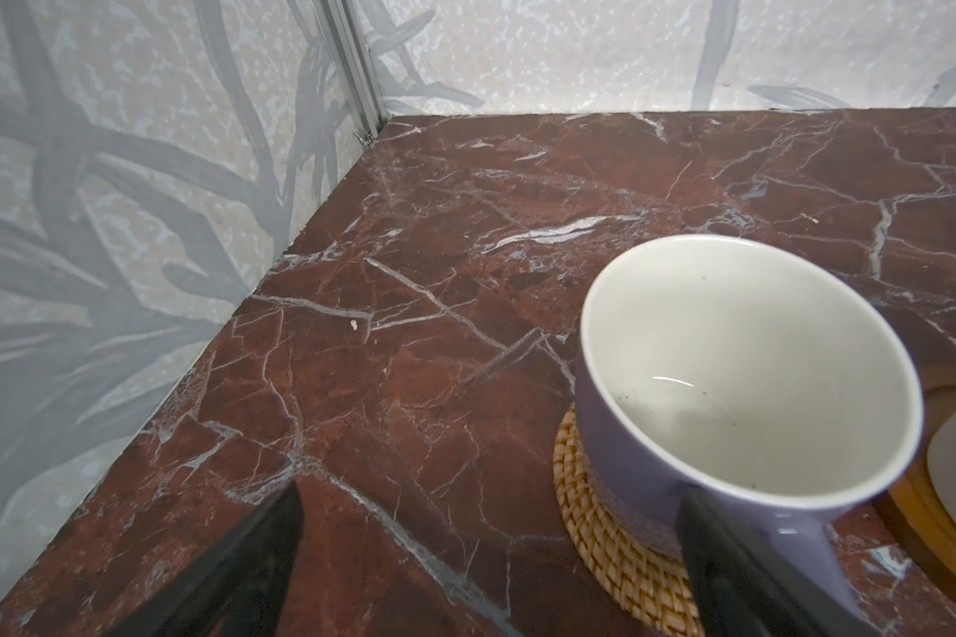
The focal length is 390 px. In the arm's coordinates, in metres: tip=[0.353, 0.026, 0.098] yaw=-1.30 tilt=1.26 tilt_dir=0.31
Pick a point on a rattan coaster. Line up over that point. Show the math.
Rattan coaster: at (643, 577)
Going straight down, the gripper lands at: (516, 592)
Error right in the image ≈ 0.049 m
Error up in the image ≈ 0.002 m
Image right, in the arm's axes = (cos(yaw), sin(yaw)) = (cos(-1.30), sin(-1.30)) = (0.267, -0.964)
Image up, in the arm's axes = (-sin(yaw), cos(yaw)) = (0.964, 0.267)
Move = error right * image right + error up * image up = 0.049 * (0.267, -0.964) + 0.002 * (0.964, 0.267) = (0.015, -0.047) m
Target = tip + move = (0.353, 0.026) + (0.015, -0.047) = (0.368, -0.021) m
Length of the move = sqrt(0.015^2 + (-0.047)^2) = 0.049 m
Already lined up (within 0.02 m)? 0.049 >= 0.02, so no
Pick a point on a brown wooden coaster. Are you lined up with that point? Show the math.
Brown wooden coaster: at (952, 553)
Going straight down, the gripper lands at: (516, 592)
Error right in the image ≈ 0.159 m
Error up in the image ≈ 0.004 m
Image right, in the arm's axes = (cos(yaw), sin(yaw)) = (cos(-1.30), sin(-1.30)) = (0.267, -0.964)
Image up, in the arm's axes = (-sin(yaw), cos(yaw)) = (0.964, 0.267)
Move = error right * image right + error up * image up = 0.159 * (0.267, -0.964) + 0.004 * (0.964, 0.267) = (0.046, -0.152) m
Target = tip + move = (0.353, 0.026) + (0.046, -0.152) = (0.399, -0.126) m
Length of the move = sqrt(0.046^2 + (-0.152)^2) = 0.159 m
Lined up (within 0.02 m)? 0.159 >= 0.02, so no
